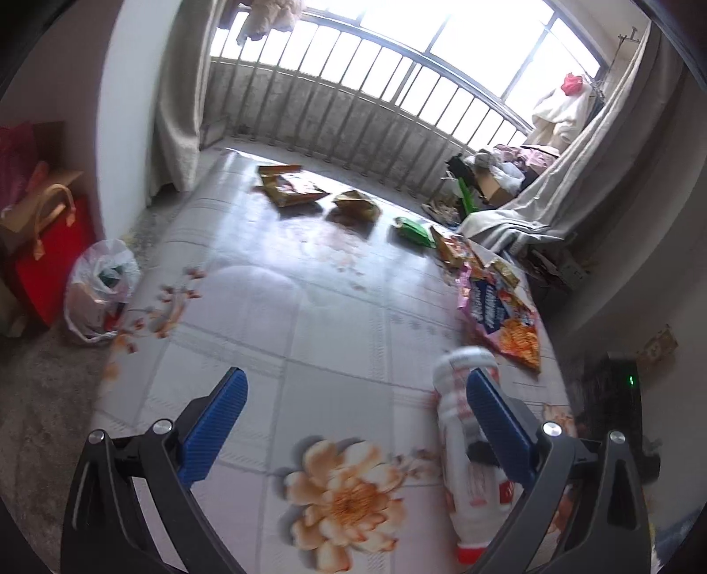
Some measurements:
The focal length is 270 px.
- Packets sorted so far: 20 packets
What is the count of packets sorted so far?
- 20 packets
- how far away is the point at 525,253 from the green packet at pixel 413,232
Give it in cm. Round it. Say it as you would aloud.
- Seventy-nine centimetres
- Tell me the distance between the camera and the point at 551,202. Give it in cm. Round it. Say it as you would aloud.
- Eighty-eight centimetres
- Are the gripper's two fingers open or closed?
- The gripper's fingers are open, with a wide gap between them.
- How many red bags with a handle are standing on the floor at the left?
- One
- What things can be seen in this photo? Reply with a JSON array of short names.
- ["table with a flower-patterned cover", "snack packets", "white bottle with a red end", "red bag", "plastic bag", "curtains", "metal railing", "window", "gripper fingers"]
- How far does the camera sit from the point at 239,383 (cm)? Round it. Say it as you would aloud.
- Ten centimetres
